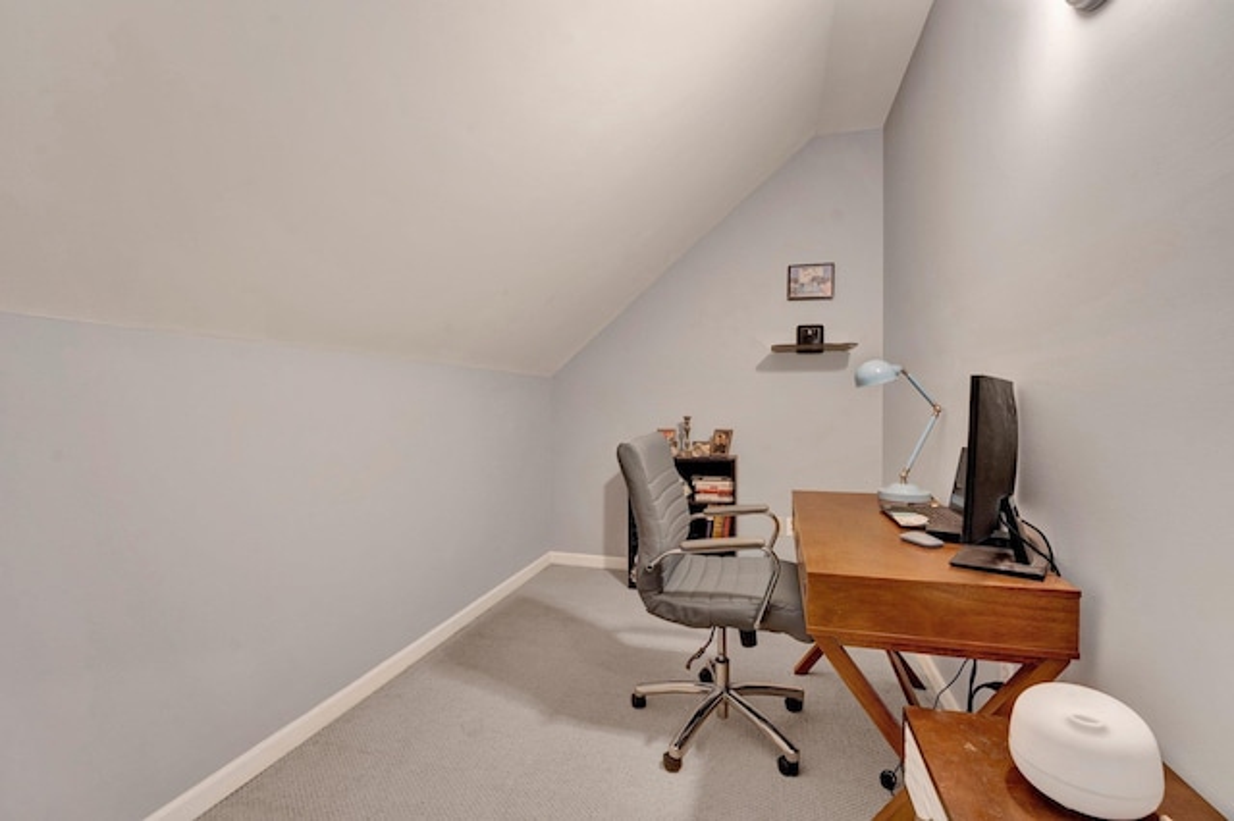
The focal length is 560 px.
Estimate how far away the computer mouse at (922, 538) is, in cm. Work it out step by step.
Edge pixels: (902, 532), (942, 546)
Actual size ≈ 12.5 cm
Apparent size = sqrt((942 - 902)^2 + (546 - 532)^2) = 42 px
Distance from the camera = focal length * actual size / apparent size = 560 * 12.5 / 42 = 166.7 cm
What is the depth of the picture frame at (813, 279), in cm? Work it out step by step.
Edge pixels: (786, 281), (835, 281)
Actual size ≈ 32.6 cm
Apparent size = 835 - 786 = 49 px
Distance from the camera = focal length * actual size / apparent size = 560 * 32.6 / 49 = 372.6 cm
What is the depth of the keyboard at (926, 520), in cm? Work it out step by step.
Edge pixels: (880, 506), (962, 529)
Actual size ≈ 28.3 cm
Apparent size = sqrt((962 - 880)^2 + (529 - 506)^2) = 85 px
Distance from the camera = focal length * actual size / apparent size = 560 * 28.3 / 85 = 186.4 cm
